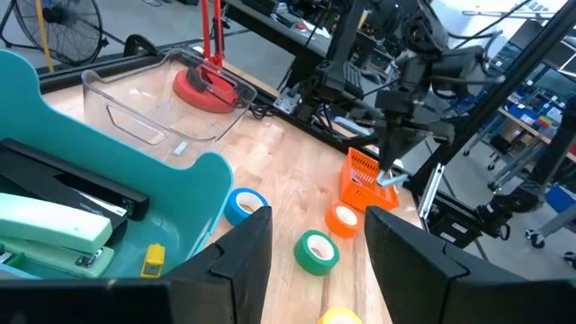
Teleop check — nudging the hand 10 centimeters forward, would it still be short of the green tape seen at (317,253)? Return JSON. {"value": true}
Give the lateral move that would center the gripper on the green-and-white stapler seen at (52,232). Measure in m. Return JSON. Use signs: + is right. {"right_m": -0.206}
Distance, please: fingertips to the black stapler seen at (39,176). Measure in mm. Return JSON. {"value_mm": 315}
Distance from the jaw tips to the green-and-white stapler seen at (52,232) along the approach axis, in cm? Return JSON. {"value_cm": 10.7}
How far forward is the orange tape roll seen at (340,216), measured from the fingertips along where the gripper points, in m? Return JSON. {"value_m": 0.345}
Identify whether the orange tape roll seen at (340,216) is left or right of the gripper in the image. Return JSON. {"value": "right"}
